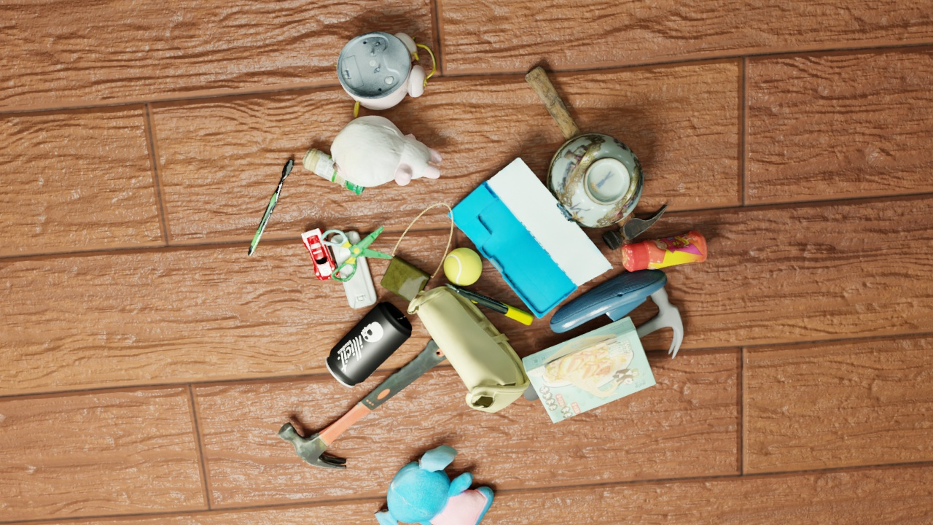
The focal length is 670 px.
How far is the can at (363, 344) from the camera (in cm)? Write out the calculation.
Edge pixels: (334, 378), (401, 312)
Real size ≈ 16.2 cm
Size in the image = √((401 - 334)² + (378 - 312)²) = 94 px
Depth = focal length · real size / size in the image = 670 · 16.2 / 94 = 115.5 cm
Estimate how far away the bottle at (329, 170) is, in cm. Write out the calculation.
Edge pixels: (304, 156), (364, 188)
Real size ≈ 11.5 cm
Size in the image = √((364 - 304)² + (188 - 156)²) = 68 px
Depth = focal length · real size / size in the image = 670 · 11.5 / 68 = 113.3 cm
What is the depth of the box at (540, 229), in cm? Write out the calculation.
Edge pixels: (481, 183), (574, 291)
Real size ≈ 24.1 cm
Size in the image = √((574 - 481)² + (291 - 183)²) = 143 px
Depth = focal length · real size / size in the image = 670 · 24.1 / 143 = 112.9 cm
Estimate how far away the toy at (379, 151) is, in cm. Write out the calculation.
Edge pixels: (331, 157), (439, 153)
Real size ≈ 17.5 cm
Size in the image = √((439 - 331)² + (157 - 153)²) = 108 px
Depth = focal length · real size / size in the image = 670 · 17.5 / 108 = 108.6 cm
